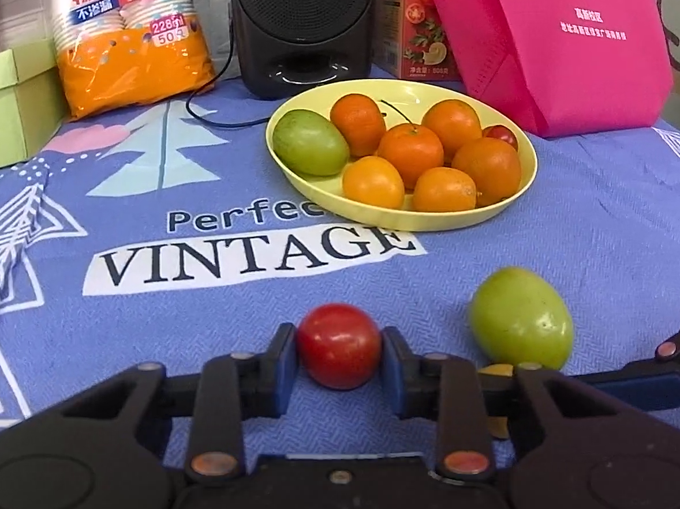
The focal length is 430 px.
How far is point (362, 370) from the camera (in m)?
0.14
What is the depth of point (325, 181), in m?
0.26
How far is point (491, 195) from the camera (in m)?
0.23
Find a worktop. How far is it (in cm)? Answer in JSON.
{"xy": [610, 227], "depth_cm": 23.3}
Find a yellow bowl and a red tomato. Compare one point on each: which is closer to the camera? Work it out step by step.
Yellow bowl: at (406, 219), depth ≈ 22.0 cm
Red tomato: at (337, 345), depth ≈ 13.3 cm
Compare the depths: 13.3 < 22.0
Closer: red tomato
